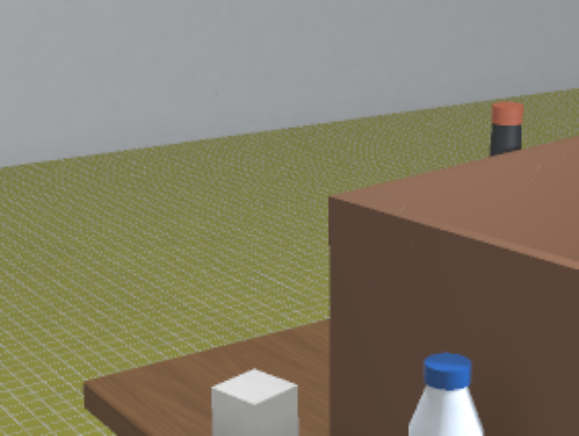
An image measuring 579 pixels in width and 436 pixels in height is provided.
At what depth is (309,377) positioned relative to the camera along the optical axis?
1.14 meters

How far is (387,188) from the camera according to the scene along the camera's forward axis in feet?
3.10

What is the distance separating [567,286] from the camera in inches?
30.10

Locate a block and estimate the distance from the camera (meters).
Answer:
[255,414], 0.973 meters

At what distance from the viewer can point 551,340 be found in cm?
78.3

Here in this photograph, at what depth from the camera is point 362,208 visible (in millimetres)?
899

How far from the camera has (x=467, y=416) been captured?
78.0 cm

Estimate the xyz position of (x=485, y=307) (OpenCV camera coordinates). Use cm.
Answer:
(13.2, 6.0, 82.2)

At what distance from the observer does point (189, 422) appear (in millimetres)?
1054

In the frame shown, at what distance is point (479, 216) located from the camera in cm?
102.6
